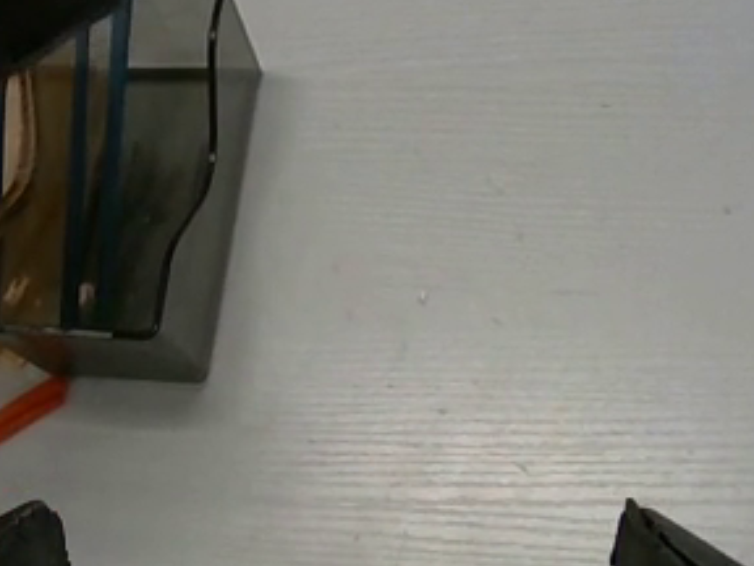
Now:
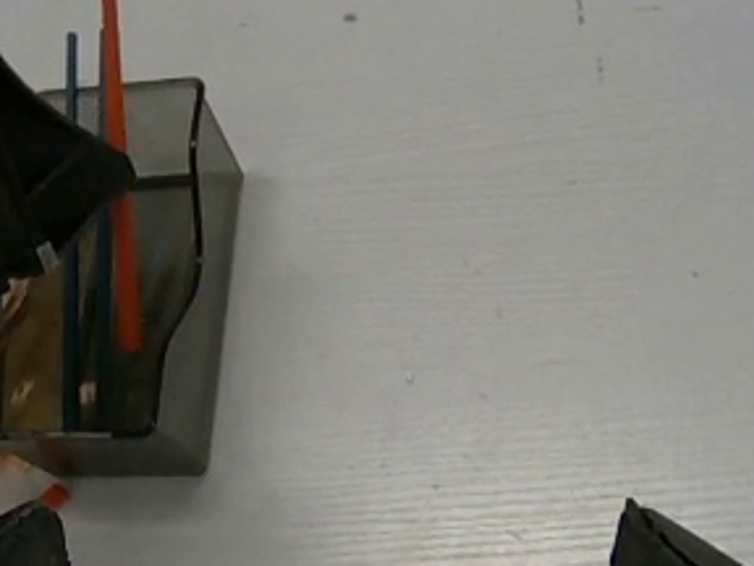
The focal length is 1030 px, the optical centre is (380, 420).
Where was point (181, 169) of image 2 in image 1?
[199, 62]
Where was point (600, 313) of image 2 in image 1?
[625, 244]
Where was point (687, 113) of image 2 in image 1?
[732, 41]
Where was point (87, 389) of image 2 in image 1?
[87, 288]
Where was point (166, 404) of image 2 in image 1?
[170, 307]
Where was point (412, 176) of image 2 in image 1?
[439, 87]
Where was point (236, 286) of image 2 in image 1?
[248, 190]
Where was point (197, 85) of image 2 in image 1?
out of view
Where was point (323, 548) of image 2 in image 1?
[322, 466]
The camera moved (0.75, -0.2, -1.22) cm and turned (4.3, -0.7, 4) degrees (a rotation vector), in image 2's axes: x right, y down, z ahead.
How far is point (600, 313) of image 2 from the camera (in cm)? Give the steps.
Same point in image 1: (625, 244)
Lens distortion: small
Without the rotation = (625, 244) rotated by (-4.3, 0.7, -4) degrees = (626, 305)
Disparity in x = 626 - 600 = 26 px
Pixels from centre = 626 - 380 = 246 px
Depth = (focal length · move right - pixels from centre · move ahead) / disparity = (1030 · 0.75 - 246 · (-1.22)) / 26 = (772.5 - (-300.12)) / 26 = 1072.62 / 26 = 41.3 cm
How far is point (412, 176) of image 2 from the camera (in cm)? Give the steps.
Same point in image 1: (439, 87)
Lens distortion: small
Without the rotation = (439, 87) rotated by (-4.3, 0.7, -4) degrees = (430, 167)
Disparity in x = 430 - 412 = 18 px
Pixels from centre = 430 - 380 = 50 px
Depth = (focal length · move right - pixels from centre · move ahead) / disparity = (1030 · 0.75 - 50 · (-1.22)) / 18 = (772.5 - (-61)) / 18 = 833.5 / 18 = 46.3 cm
